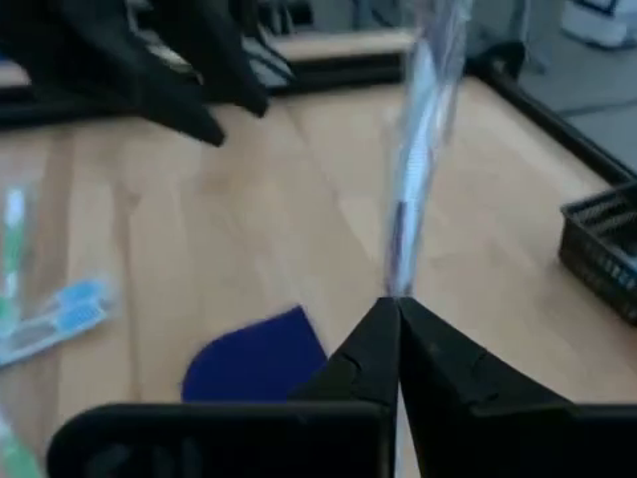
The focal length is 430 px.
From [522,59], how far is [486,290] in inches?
18.56

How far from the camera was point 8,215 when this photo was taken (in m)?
0.393

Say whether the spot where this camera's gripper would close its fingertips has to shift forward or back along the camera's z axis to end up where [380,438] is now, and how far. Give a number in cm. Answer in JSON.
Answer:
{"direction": "back", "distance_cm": 7.3}

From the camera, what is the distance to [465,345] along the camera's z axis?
75 millimetres

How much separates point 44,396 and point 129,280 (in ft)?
0.316

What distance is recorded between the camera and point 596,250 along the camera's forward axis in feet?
1.052

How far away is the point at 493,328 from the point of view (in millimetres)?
321

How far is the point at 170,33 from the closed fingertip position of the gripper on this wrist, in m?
0.180

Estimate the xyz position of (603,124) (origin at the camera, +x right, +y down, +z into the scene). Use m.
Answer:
(1.552, -0.627, 2.220)

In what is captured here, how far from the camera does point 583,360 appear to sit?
302mm

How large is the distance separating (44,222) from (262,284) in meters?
0.204

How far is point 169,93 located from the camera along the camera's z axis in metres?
0.177

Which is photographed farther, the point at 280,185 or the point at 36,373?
the point at 280,185

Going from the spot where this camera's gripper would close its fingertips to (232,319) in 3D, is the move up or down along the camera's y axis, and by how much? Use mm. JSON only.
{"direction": "down", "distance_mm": 40}

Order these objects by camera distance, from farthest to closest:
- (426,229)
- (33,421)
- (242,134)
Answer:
(242,134) → (426,229) → (33,421)

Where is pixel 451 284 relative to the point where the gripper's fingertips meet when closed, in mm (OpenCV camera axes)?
(92, 19, 242)

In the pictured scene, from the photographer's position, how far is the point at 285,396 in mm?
280

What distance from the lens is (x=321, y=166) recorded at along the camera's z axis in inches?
18.08

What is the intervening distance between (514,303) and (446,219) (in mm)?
105

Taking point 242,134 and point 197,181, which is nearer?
point 197,181

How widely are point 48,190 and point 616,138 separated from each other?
2517mm

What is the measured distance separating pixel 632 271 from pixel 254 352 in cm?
28.0

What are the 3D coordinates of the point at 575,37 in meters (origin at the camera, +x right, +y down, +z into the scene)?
(1.965, -1.540, 3.133)

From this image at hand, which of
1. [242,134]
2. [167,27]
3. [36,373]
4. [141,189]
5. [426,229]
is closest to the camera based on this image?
[167,27]

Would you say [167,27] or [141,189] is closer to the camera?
[167,27]

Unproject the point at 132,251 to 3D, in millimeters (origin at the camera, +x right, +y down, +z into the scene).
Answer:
(-154, 11, 369)

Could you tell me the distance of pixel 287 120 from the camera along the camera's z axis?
52.4 centimetres
